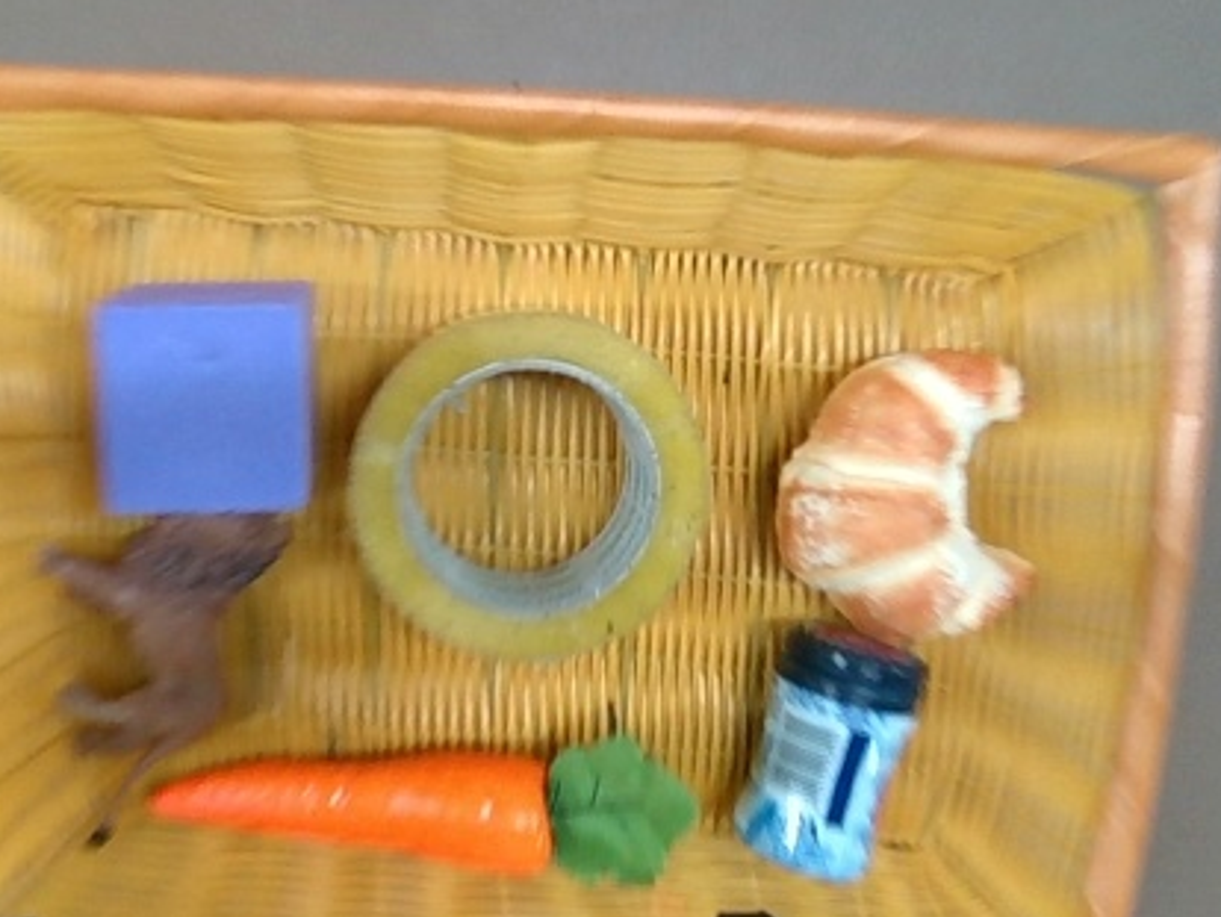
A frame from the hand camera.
Q: Setting something down next to the purple cube at 204,364 but not between the purple cube at 204,364 and the tape at 547,614, which side of the purple cube at 204,364 should it go, left or right?
A: Left.
Q: If a printer prints this photo starting from its bottom edge, which of the tape at 547,614 or the purple cube at 204,364 gets printed first?
A: The tape.
Q: If a sorter got both items wrong, which would it have put in the 'small' bin: the tape at 547,614 or the yellow basket at 777,249?
A: The yellow basket.
Q: Does a leftward nudge carry the purple cube at 204,364 away from the centre or toward the centre of the image?
A: Away from the centre.
Q: If your backpack had only a little room left, which would be harder to squeeze in: the tape at 547,614 or the yellow basket at 777,249?
A: The yellow basket.
